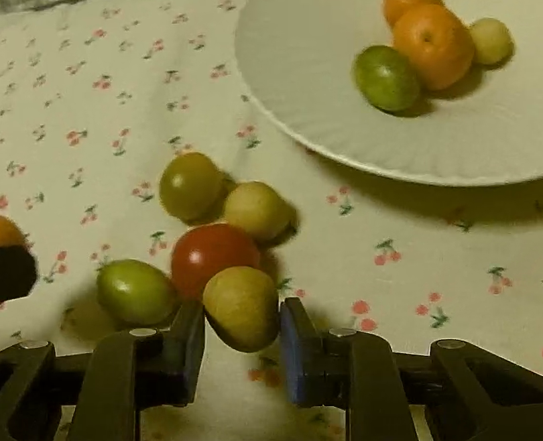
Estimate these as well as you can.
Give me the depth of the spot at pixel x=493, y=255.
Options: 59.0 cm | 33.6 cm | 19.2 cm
19.2 cm
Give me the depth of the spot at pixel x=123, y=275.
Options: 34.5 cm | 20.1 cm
20.1 cm
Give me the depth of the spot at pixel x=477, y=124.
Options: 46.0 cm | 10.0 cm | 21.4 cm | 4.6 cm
21.4 cm
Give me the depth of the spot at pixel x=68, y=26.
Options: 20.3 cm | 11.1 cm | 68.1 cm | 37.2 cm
37.2 cm
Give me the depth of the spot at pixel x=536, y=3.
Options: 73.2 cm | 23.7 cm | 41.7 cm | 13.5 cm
23.7 cm
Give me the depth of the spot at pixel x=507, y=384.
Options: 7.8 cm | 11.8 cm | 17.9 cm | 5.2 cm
7.8 cm
